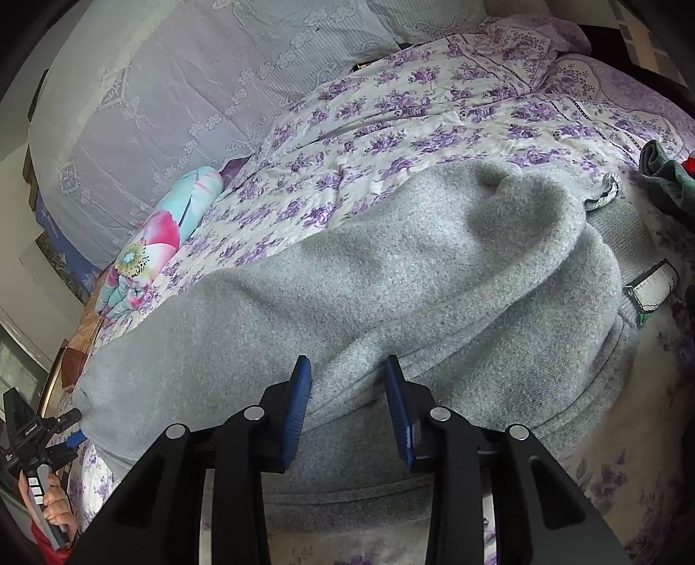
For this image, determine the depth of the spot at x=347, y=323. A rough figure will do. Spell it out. Fourteen centimetres
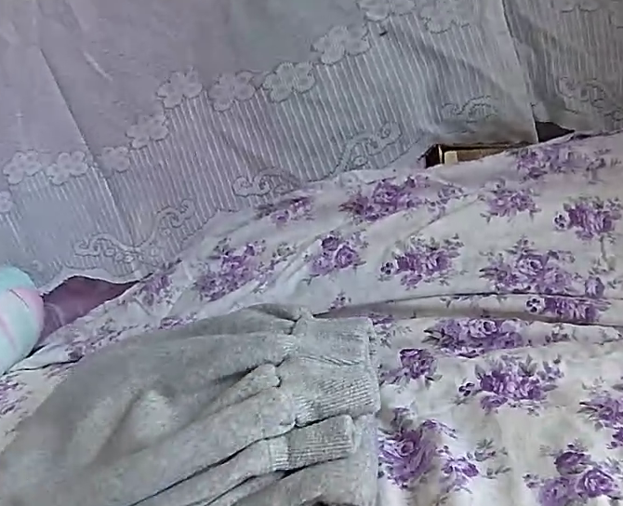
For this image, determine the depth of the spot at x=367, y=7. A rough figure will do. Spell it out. Fifty-two centimetres
